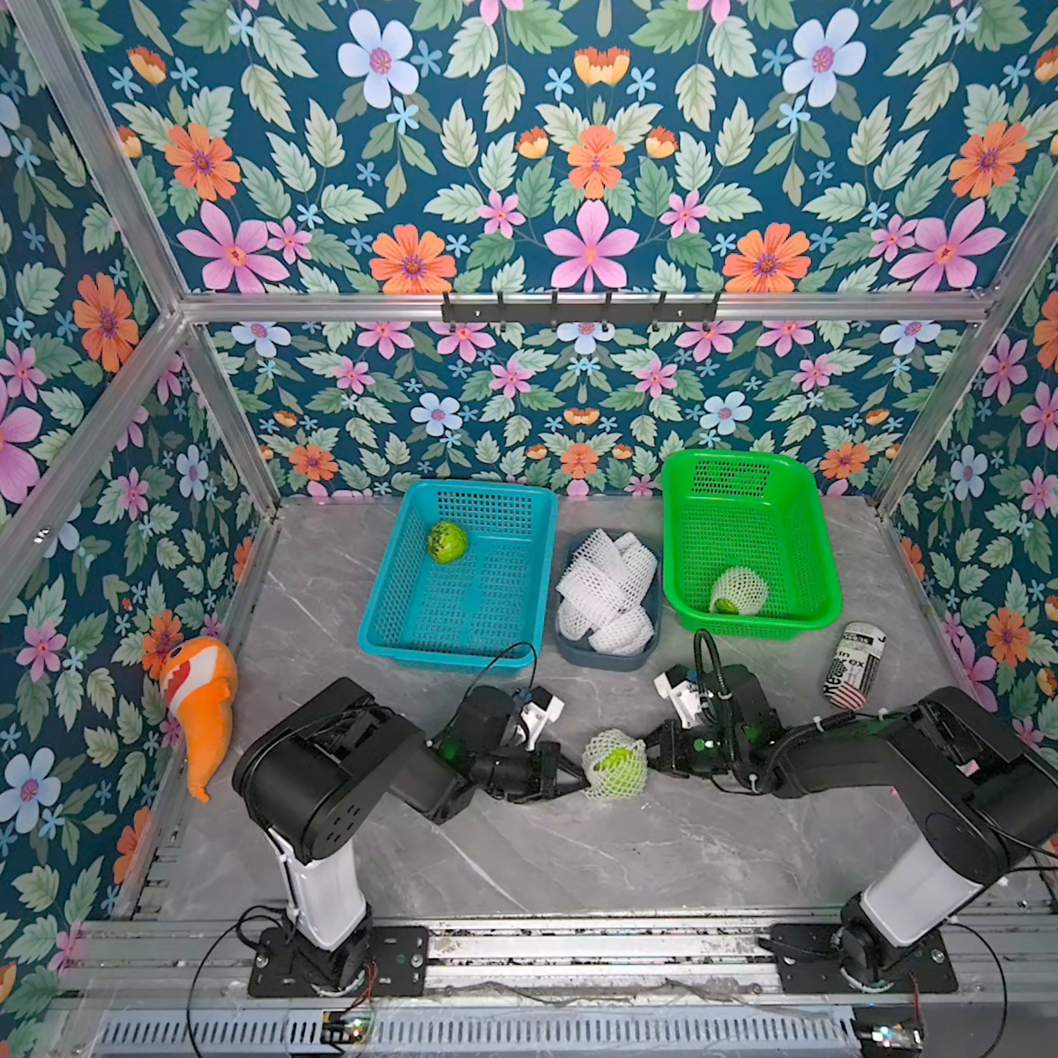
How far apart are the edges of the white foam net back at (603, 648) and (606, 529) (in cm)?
19.7
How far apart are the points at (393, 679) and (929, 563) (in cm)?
94.1
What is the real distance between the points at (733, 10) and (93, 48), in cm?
70.7
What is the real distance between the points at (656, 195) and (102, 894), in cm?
113.9
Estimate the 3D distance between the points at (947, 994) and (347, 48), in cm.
125.8
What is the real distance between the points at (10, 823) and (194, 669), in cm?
26.5
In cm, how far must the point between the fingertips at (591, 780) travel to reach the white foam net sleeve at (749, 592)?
37.7
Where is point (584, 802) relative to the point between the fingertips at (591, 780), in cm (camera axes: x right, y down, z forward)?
-0.9, 2.8, -0.5
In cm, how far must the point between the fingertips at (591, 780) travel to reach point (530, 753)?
10.4
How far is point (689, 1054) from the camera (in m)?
0.697
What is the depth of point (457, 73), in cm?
73.1
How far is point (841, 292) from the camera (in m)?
0.946
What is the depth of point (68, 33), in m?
0.709
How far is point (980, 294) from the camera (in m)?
0.937
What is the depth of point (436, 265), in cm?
91.2
